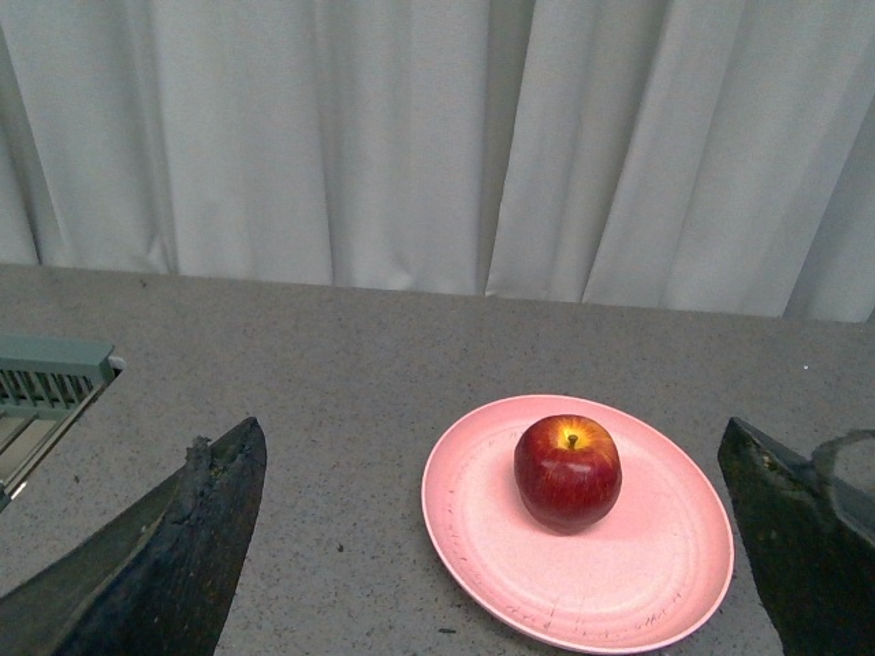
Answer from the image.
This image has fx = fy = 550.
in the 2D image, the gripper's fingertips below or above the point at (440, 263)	below
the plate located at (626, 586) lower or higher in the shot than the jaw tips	lower
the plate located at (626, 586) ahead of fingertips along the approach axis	15.7 cm
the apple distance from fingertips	29.5 cm
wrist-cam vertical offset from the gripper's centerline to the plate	down 26.8 cm
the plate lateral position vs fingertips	right 12.1 cm
